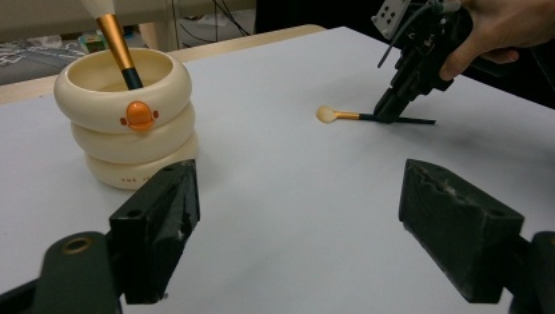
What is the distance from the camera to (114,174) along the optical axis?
24.4cm

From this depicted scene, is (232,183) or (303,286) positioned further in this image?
(232,183)

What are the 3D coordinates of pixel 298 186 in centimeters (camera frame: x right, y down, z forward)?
(2.1, 2.9, 28.9)

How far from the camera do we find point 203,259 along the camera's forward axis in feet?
0.732

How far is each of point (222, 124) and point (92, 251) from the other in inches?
11.81

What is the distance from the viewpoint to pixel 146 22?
1558mm

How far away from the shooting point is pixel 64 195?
255 mm

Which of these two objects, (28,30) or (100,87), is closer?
(100,87)

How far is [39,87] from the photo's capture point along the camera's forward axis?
0.413 metres

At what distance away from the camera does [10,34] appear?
4.101 ft

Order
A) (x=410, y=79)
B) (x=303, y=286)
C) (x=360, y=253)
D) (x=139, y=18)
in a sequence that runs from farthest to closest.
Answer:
(x=139, y=18) > (x=410, y=79) > (x=360, y=253) > (x=303, y=286)

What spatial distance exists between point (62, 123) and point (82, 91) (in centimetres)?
16.5

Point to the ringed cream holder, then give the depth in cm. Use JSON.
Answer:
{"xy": [130, 130], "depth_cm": 21.3}

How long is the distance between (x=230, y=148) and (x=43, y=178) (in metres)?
0.177

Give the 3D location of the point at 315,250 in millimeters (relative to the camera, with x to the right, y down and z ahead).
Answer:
(31, 77, 238)

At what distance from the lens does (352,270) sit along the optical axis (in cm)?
22.7

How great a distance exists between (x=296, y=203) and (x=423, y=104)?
0.283 metres

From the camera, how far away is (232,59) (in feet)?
1.616
